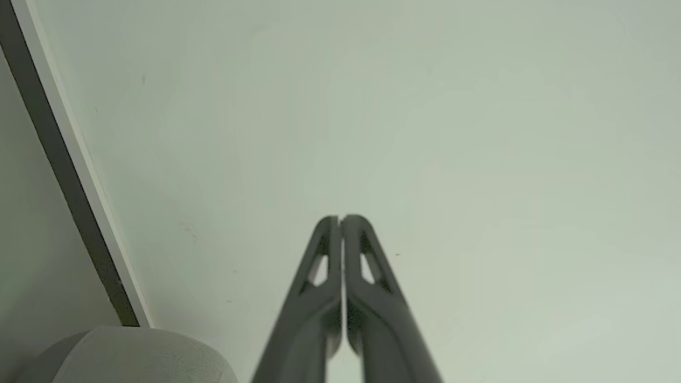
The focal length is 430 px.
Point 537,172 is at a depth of 70.8 centimeters.
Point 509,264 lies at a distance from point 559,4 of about 46.7 centimeters.
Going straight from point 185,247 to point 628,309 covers 91.5 centimeters.
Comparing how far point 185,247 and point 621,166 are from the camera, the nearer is point 621,166.
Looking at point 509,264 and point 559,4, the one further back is point 509,264.
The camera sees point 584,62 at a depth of 60.6 centimeters.
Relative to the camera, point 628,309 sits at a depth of 88.8 centimeters.
